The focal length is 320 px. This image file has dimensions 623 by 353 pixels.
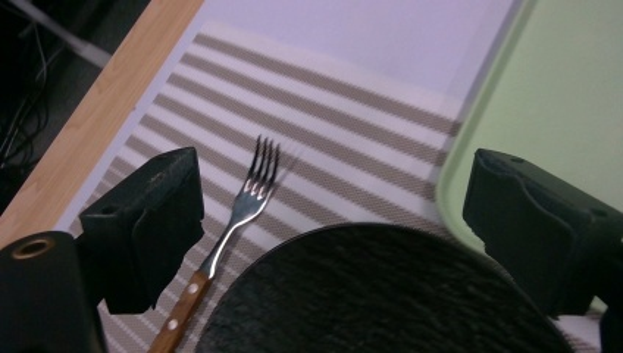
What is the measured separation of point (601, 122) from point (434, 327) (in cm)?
15.3

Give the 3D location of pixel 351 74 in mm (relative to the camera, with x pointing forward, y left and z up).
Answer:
(243, -31, 78)

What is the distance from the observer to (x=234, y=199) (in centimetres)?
23.9

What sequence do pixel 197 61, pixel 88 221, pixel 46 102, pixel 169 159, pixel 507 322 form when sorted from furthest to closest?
1. pixel 46 102
2. pixel 197 61
3. pixel 507 322
4. pixel 169 159
5. pixel 88 221

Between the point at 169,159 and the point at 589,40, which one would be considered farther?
the point at 589,40

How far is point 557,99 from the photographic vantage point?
19.5 centimetres

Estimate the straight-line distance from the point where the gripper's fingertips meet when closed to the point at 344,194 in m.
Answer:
0.106

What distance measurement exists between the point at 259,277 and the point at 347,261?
0.054m

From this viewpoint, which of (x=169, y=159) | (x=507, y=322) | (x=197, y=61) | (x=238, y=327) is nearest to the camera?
(x=169, y=159)

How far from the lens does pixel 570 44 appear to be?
202 mm

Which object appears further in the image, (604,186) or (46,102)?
(46,102)

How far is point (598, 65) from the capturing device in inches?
7.64

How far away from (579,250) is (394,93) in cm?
18.3

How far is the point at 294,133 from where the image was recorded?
0.791ft

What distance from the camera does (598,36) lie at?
19.9cm

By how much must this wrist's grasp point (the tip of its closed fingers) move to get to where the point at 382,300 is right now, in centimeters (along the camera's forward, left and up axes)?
(6.8, -3.0, -6.8)

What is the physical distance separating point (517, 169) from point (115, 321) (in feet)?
0.902

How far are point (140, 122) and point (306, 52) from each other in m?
0.163

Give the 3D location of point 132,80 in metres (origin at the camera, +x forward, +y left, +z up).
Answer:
(0.316, 0.178, 0.096)

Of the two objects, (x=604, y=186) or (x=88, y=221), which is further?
(x=604, y=186)

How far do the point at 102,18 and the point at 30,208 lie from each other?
1477 millimetres

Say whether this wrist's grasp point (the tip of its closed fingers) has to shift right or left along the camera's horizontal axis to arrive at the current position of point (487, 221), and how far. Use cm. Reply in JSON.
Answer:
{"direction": "right", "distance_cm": 3.7}

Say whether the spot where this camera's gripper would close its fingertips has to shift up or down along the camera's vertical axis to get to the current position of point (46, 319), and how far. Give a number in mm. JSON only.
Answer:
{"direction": "down", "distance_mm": 19}

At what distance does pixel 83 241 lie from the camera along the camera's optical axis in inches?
2.58

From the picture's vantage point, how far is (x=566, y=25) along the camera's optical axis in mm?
206

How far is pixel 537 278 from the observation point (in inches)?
2.76

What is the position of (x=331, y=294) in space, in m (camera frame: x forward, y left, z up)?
(0.187, -0.011, -0.069)
